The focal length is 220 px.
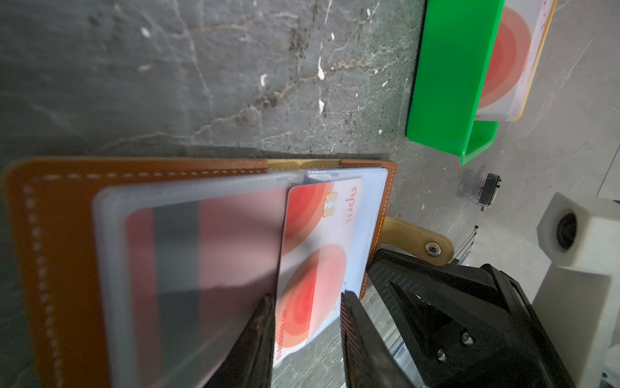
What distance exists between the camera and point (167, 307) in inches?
2.59

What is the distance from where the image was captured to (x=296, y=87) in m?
0.086

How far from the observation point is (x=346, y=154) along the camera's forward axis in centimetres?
11.9

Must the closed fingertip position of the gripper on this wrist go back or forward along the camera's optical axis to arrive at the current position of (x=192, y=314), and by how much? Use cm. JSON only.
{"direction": "back", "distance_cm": 2.2}

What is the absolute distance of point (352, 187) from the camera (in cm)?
11.3

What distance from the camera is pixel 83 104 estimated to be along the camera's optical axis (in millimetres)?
49

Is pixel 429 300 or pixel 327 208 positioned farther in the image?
pixel 429 300

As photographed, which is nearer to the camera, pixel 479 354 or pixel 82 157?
pixel 82 157

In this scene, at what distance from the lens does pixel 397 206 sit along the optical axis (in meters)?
0.186

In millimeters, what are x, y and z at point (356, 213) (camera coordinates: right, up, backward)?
(26, -16, -122)

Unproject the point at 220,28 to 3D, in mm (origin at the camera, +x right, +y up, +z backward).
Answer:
(-26, 42, -63)

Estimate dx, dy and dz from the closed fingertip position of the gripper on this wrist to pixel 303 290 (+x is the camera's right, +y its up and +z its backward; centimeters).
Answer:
(-0.2, 0.2, -1.3)

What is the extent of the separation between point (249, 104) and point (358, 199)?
7.4 centimetres

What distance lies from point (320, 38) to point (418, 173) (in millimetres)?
155

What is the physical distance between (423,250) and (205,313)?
143 mm

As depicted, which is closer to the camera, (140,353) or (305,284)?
(140,353)

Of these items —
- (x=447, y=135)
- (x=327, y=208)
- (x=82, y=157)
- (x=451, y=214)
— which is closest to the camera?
(x=82, y=157)

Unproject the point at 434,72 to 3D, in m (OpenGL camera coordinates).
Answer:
(0.076, 0.063, -0.133)

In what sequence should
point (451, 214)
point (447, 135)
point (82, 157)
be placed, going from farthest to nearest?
point (451, 214) > point (447, 135) > point (82, 157)

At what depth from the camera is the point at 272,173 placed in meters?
0.081

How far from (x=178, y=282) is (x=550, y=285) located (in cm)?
19.8

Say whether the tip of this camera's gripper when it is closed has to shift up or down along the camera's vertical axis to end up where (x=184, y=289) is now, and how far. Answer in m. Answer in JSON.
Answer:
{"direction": "up", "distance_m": 0.020}

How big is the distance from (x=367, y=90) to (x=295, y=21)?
53 mm

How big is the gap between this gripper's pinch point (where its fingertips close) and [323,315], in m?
0.041

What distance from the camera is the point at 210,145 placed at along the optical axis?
2.75 inches

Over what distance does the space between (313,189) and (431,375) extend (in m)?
0.147

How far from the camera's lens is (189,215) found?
64 millimetres
